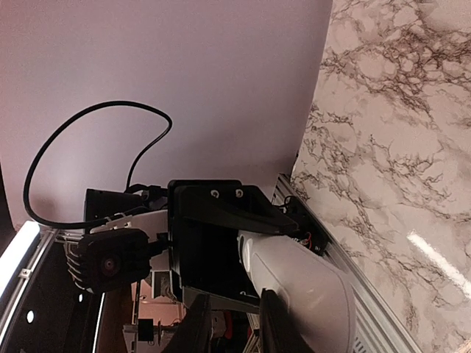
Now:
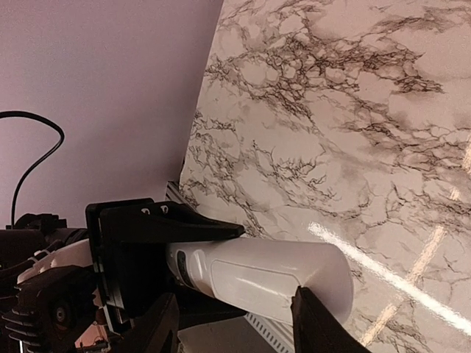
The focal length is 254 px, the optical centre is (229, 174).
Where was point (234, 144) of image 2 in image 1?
[351, 138]
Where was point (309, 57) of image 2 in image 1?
[426, 50]
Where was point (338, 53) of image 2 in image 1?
[454, 45]
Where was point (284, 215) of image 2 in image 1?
[396, 213]
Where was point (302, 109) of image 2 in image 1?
[420, 104]
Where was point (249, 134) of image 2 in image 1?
[366, 128]
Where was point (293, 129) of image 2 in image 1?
[411, 124]
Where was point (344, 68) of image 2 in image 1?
[461, 61]
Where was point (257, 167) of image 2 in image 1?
[373, 162]
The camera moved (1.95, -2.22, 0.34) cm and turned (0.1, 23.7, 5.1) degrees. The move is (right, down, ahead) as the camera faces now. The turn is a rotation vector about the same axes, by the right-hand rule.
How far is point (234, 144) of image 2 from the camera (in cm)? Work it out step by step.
In image 1: (351, 138)
Lens distortion: too large to triangulate
Depth by eye: about 52.7 cm
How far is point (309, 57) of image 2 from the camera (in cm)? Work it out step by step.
In image 1: (426, 50)
Lens distortion: too large to triangulate
Depth by eye: about 37.4 cm
